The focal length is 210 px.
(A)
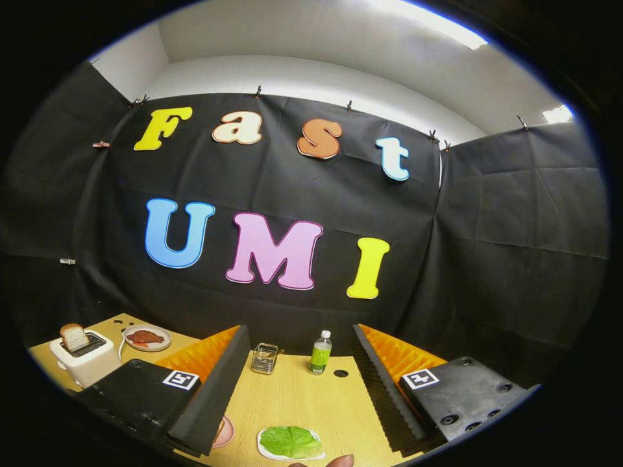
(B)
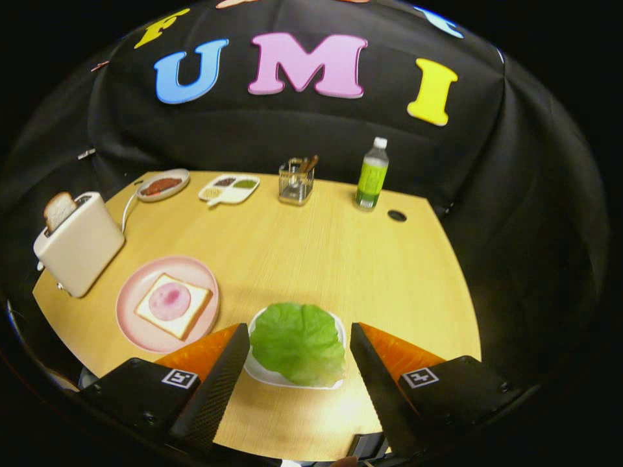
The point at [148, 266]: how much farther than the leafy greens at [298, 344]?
Approximately 2.7 inches

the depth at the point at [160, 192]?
Approximately 22.5 inches

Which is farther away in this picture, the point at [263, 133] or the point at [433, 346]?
The point at [263, 133]

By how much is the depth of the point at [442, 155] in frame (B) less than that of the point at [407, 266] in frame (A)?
12.1 inches

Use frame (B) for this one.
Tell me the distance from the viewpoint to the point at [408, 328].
Approximately 11.2 inches

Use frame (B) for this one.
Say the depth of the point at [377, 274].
Approximately 14.9 inches

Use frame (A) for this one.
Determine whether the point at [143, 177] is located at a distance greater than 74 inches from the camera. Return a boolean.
False

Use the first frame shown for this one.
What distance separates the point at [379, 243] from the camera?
Approximately 36.5 inches

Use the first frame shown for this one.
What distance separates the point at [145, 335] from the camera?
Approximately 21.4 inches

